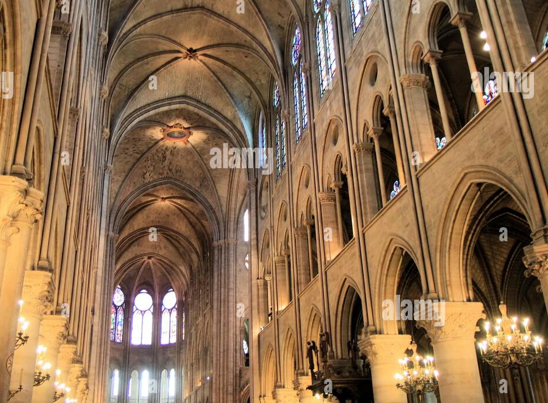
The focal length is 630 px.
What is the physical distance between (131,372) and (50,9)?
49897 millimetres

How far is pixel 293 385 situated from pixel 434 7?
577 inches

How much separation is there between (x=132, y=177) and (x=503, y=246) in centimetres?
2456

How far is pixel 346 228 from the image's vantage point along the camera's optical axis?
27.0 metres

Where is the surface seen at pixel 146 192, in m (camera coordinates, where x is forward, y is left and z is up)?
(40.77, 8.39, 0.59)

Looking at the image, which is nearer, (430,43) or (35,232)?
(35,232)

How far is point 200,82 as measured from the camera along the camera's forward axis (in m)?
32.4

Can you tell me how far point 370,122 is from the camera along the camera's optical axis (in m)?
17.4

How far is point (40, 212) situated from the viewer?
837 centimetres

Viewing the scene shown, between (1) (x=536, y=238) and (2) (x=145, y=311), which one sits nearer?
(1) (x=536, y=238)

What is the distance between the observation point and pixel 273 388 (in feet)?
86.3

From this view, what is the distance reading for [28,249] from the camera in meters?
8.51

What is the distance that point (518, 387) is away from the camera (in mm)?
20797

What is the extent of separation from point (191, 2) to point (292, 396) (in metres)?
16.8

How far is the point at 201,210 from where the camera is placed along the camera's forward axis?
43.2 m

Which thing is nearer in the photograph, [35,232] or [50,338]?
[35,232]

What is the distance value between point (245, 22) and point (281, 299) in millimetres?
12191

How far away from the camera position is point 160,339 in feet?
187

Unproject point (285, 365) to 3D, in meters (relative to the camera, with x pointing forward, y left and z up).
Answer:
(24.82, -0.44, -6.46)

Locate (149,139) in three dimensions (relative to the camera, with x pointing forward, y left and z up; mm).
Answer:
(36802, 7415, 3663)

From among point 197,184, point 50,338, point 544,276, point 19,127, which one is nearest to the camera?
point 19,127

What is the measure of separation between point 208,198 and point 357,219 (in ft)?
78.5

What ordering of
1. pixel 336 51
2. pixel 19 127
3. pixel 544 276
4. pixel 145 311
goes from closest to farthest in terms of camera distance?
pixel 19 127, pixel 544 276, pixel 336 51, pixel 145 311
